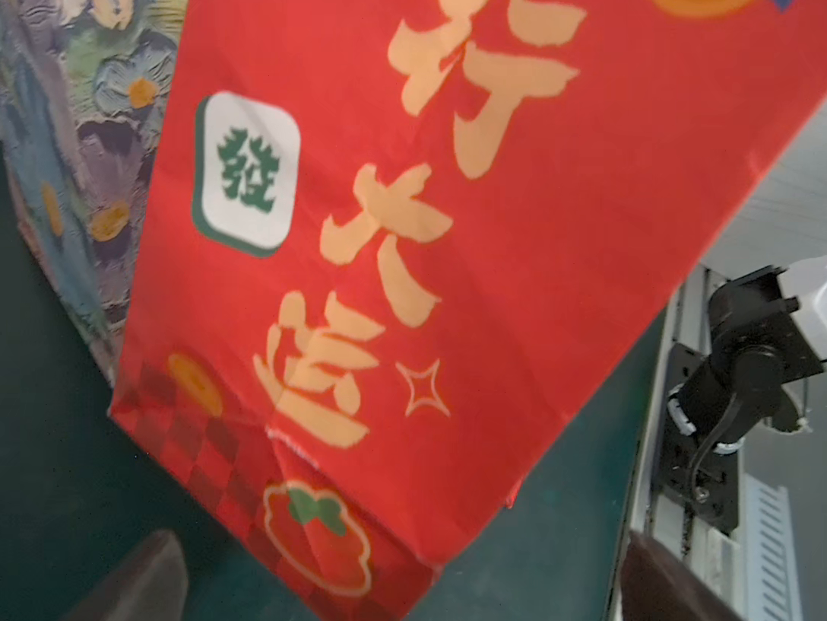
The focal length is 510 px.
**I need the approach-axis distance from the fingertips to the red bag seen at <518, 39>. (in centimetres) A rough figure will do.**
3 cm.

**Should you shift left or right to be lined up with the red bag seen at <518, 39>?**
Right.

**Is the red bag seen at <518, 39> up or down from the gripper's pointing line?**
Up.

